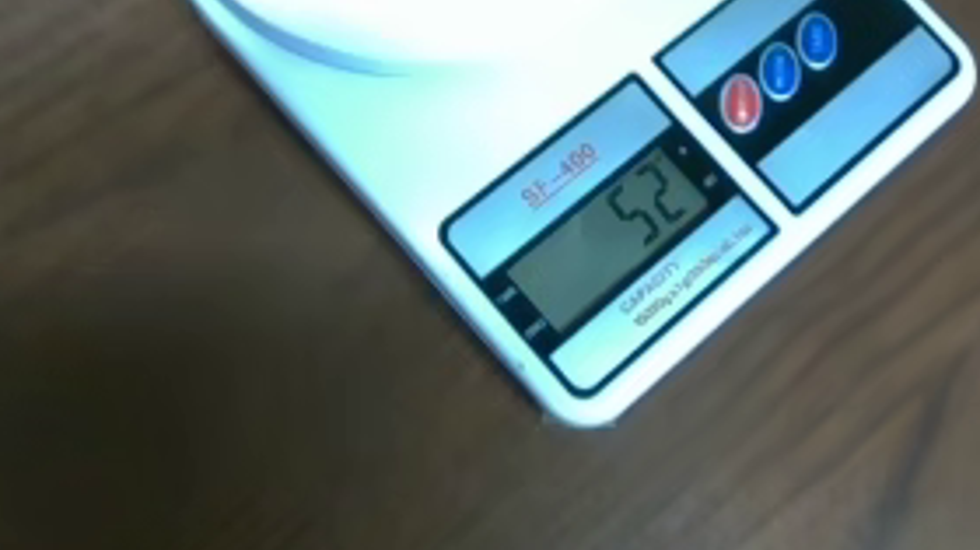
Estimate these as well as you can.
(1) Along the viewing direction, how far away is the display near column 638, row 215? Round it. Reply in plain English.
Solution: The display near column 638, row 215 sits 11 in from the camera.
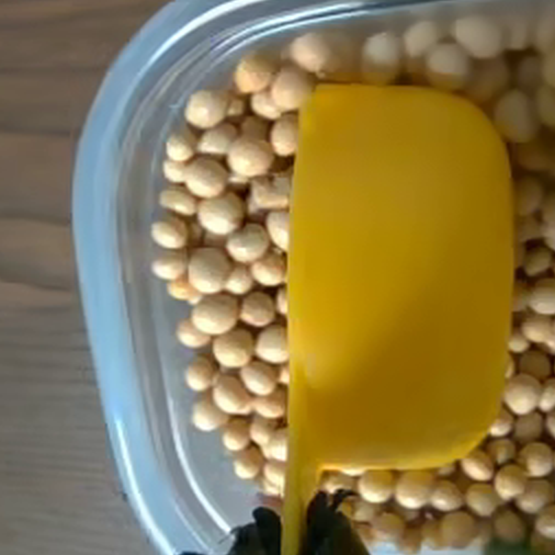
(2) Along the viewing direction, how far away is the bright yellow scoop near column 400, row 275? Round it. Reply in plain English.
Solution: The bright yellow scoop near column 400, row 275 sits 4 in from the camera.
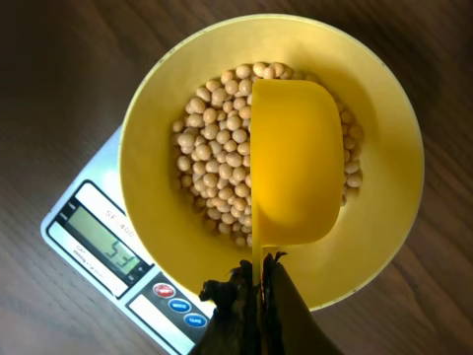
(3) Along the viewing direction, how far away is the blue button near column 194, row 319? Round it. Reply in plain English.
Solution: The blue button near column 194, row 319 sits 8 in from the camera.
